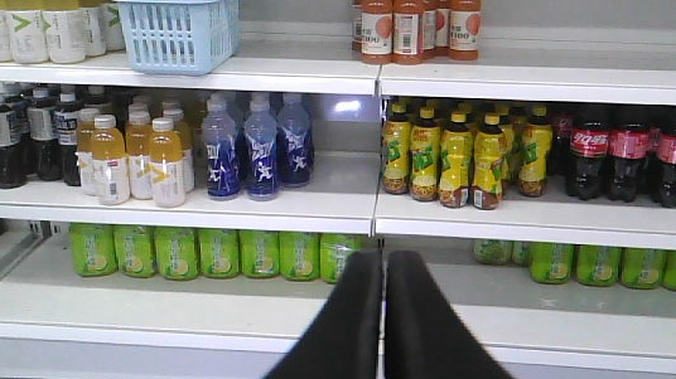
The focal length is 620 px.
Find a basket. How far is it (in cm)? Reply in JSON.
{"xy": [179, 22], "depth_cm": 111.8}
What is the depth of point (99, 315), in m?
1.369
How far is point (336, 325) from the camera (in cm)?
8.8
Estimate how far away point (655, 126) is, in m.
1.327
